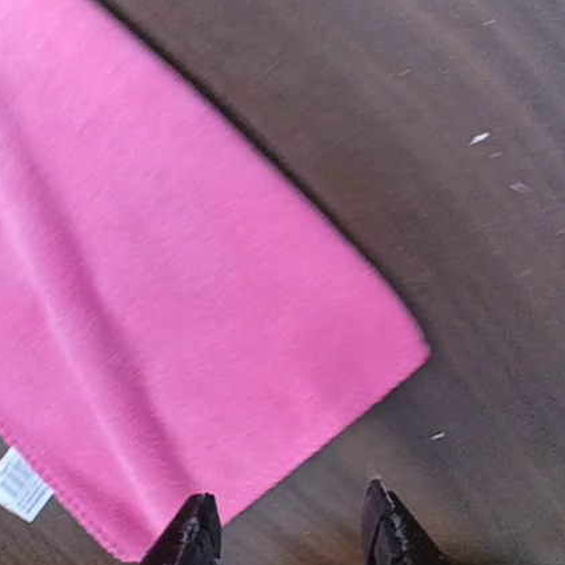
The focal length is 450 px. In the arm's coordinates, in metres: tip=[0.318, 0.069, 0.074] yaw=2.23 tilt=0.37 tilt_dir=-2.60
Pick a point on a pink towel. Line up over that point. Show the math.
Pink towel: pixel (161, 325)
Going straight down, the gripper lands at: (283, 417)
Offset right in the picture ≈ -0.042 m
Offset up in the picture ≈ 0.034 m
Picture right, in the arm's axes = (cos(yaw), sin(yaw)) = (cos(2.23), sin(2.23)) = (-0.612, 0.790)
Picture up, in the arm's axes = (-sin(yaw), cos(yaw)) = (-0.790, -0.612)
Move = offset right * picture right + offset up * picture up = -0.042 * (-0.612, 0.790) + 0.034 * (-0.790, -0.612) = (-0.001, -0.054) m
Goal = tip + move = (0.318, 0.069) + (-0.001, -0.054) = (0.317, 0.015) m
Length of the move = sqrt((-0.001)^2 + (-0.054)^2) = 0.054 m
Lined up before moving (within 0.02 m)? 0.054 >= 0.02, so no
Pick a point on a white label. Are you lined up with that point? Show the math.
White label: pixel (13, 485)
Going straight down, the gripper lands at: (283, 417)
Offset right in the picture ≈ -0.119 m
Offset up in the picture ≈ -0.039 m
Picture right, in the arm's axes = (cos(yaw), sin(yaw)) = (cos(2.23), sin(2.23)) = (-0.612, 0.790)
Picture up, in the arm's axes = (-sin(yaw), cos(yaw)) = (-0.790, -0.612)
Move = offset right * picture right + offset up * picture up = -0.119 * (-0.612, 0.790) + (-0.039) * (-0.790, -0.612) = (0.104, -0.070) m
Goal = tip + move = (0.318, 0.069) + (0.104, -0.070) = (0.422, -0.001) m
Length of the move = sqrt(0.104^2 + (-0.070)^2) = 0.125 m
Lined up (within 0.02 m)? 0.125 >= 0.02, so no
